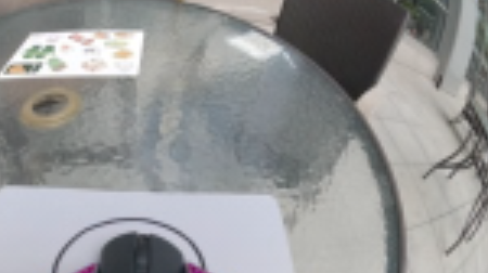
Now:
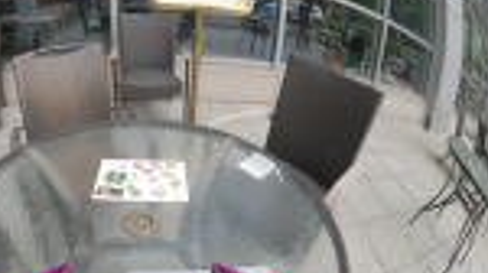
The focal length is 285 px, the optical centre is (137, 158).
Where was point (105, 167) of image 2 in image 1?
[30, 42]
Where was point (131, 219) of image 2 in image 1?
[39, 101]
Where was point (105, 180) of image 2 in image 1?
[23, 56]
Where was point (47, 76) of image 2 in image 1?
out of view
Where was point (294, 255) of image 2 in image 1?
[319, 178]
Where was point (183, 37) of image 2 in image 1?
out of view
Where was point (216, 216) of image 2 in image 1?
[182, 99]
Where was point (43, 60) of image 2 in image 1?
out of view
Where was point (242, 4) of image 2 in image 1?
out of view
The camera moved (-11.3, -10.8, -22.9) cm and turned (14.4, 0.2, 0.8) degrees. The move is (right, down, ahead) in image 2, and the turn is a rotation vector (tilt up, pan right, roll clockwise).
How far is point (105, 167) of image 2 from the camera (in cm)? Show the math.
Same point in image 1: (30, 42)
Lens distortion: too large to triangulate
Depth ≈ 73.1 cm
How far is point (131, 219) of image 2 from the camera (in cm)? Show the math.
Same point in image 1: (39, 101)
Lens distortion: too large to triangulate
Depth ≈ 57.9 cm
